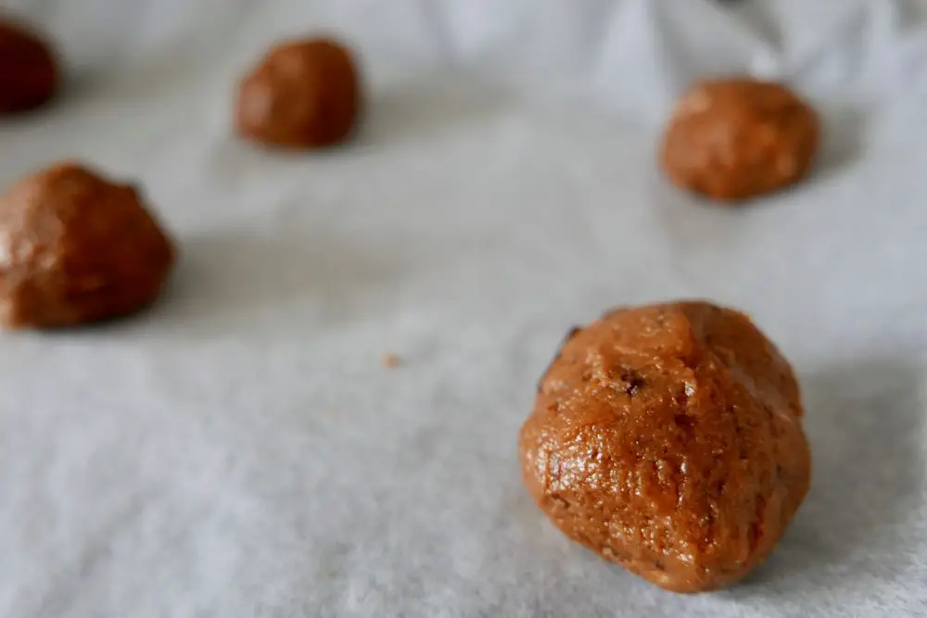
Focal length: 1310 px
breadth of the cookie dough ball @ (670, 444) (cm) = 3.8
depth of the cookie dough ball @ (670, 444) (cm) = 16.6
